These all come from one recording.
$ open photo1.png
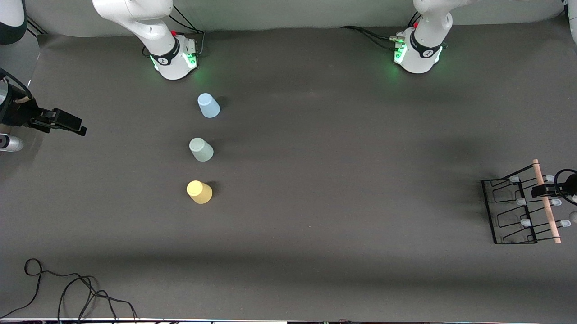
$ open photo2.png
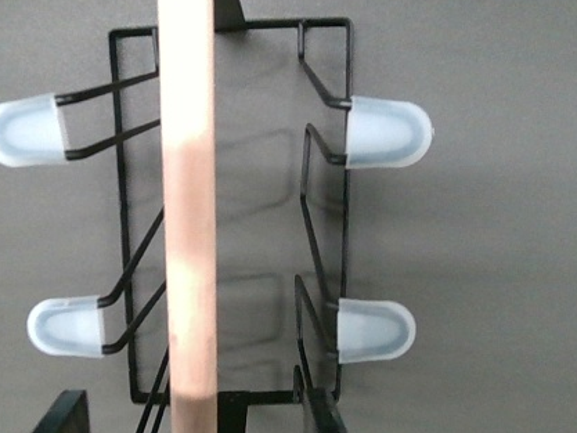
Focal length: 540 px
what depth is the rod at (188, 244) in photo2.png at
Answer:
About 13.8 centimetres.
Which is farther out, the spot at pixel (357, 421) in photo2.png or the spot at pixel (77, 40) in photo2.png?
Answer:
The spot at pixel (357, 421) in photo2.png.
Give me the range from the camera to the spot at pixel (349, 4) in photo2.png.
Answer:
About 29.7 centimetres.
